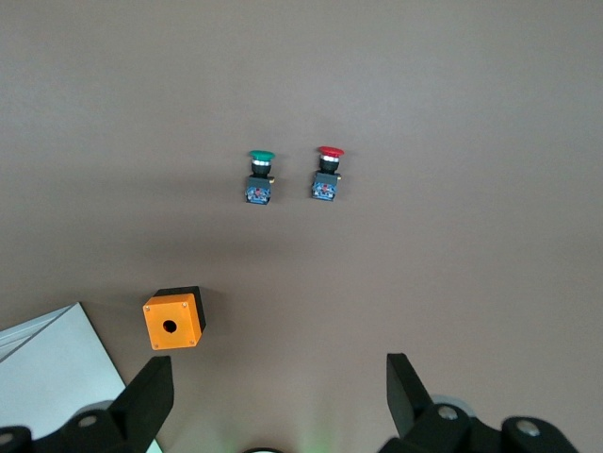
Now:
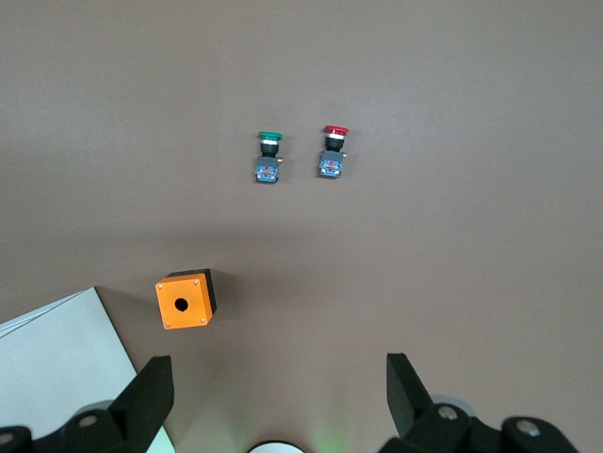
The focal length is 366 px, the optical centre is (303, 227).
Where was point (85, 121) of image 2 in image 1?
[64, 132]
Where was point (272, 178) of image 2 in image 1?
[264, 200]
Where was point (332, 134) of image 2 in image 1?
[326, 156]
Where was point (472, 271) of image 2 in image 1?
[462, 293]
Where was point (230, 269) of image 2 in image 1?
[219, 287]
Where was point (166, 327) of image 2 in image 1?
[154, 347]
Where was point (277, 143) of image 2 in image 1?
[269, 164]
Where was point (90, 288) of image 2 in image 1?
[76, 304]
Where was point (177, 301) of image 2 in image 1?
[165, 323]
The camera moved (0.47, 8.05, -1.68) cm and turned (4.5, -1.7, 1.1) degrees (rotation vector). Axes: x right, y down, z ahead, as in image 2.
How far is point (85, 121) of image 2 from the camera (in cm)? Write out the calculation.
Same point in image 1: (64, 132)
Lens distortion: small
Without the rotation = (64, 132) rotated by (-4.5, 1.7, -1.1) degrees = (81, 168)
Shift in y = 168 - 121 = 47 px
Pixels from centre = 168 - 227 = -59 px
Depth = (focal length * move down - pixels from centre * move ahead) / shift = (366 * 8.05 - (-59) * (-1.68)) / 47 = (2946.3 - 99.12) / 47 = 2847.18 / 47 = 60.6 cm
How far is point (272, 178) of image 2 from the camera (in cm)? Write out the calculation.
Same point in image 1: (264, 200)
Lens distortion: small
Without the rotation = (264, 200) rotated by (-4.5, 1.7, -1.1) degrees = (275, 229)
Shift in y = 229 - 178 = 51 px
Pixels from centre = 229 - 227 = 2 px
Depth = (focal length * move down - pixels from centre * move ahead) / shift = (366 * 8.05 - 2 * (-1.68)) / 51 = (2946.3 - (-3.36)) / 51 = 2949.66 / 51 = 57.8 cm
